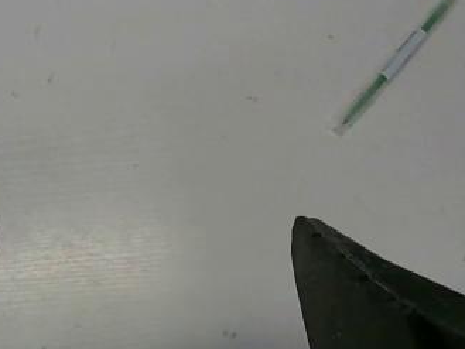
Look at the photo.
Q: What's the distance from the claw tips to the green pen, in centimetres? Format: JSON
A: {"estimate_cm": 33.6}
